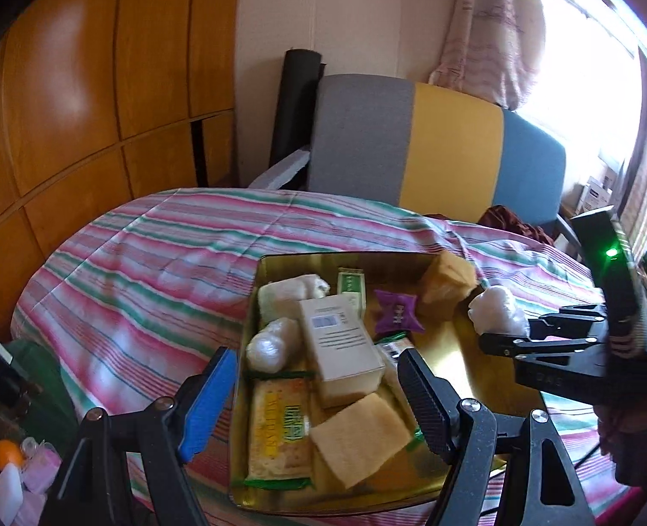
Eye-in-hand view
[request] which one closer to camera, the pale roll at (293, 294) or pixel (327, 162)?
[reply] The pale roll at (293, 294).
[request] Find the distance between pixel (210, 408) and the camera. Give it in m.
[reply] ~0.079m.
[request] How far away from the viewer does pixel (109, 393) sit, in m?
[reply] ~0.182m.
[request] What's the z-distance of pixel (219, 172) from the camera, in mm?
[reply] ~1163mm.
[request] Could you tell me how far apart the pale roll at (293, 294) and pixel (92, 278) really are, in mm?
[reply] ~367mm.
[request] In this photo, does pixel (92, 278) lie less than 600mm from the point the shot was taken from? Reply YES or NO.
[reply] YES.
